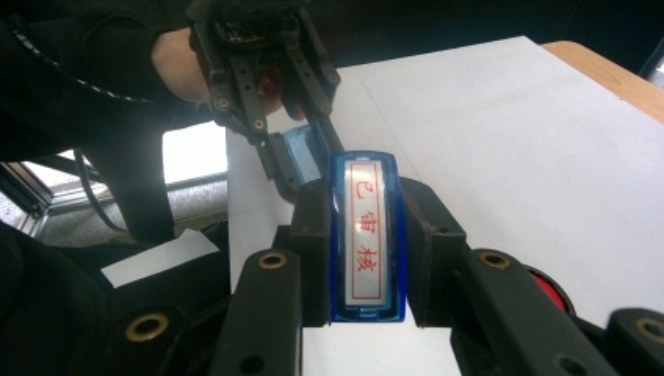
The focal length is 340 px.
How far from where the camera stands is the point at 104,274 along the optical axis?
312 millimetres

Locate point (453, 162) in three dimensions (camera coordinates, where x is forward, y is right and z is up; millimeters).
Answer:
(371, 133, 28)

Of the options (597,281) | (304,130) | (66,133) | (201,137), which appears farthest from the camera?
(201,137)

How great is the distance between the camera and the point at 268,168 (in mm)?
197

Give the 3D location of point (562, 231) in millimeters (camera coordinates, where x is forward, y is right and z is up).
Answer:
(303, 208, -39)

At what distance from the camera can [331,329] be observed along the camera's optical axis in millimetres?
258

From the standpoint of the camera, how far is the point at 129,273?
1.053 feet

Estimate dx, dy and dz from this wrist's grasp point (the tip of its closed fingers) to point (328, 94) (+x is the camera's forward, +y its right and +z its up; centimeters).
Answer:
(11.1, -1.1, 6.7)

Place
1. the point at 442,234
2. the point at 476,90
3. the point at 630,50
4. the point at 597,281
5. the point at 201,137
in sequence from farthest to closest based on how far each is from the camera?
the point at 201,137 → the point at 630,50 → the point at 476,90 → the point at 597,281 → the point at 442,234

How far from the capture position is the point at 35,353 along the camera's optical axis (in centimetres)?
23.5

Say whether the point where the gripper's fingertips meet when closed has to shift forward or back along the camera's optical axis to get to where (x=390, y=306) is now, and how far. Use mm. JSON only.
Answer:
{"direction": "back", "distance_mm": 32}

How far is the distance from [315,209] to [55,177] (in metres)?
1.88

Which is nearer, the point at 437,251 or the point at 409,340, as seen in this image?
the point at 437,251

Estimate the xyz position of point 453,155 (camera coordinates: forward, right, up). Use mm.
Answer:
(378, 135, 35)

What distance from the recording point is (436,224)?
0.07m

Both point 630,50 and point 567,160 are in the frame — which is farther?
point 630,50

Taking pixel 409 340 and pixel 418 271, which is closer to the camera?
pixel 418 271

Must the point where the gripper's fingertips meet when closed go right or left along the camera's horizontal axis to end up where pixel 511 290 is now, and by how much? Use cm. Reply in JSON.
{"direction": "right", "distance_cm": 2.3}

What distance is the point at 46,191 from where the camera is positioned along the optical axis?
1.40 m

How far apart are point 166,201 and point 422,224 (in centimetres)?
49.5

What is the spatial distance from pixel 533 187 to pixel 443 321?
0.32 m

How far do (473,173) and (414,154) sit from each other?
0.07 meters

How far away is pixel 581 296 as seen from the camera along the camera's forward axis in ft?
0.86

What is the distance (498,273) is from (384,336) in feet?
0.68

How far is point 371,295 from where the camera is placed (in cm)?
8.0

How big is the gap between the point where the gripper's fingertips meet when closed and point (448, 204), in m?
0.24

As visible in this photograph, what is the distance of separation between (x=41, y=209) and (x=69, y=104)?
145.3 cm
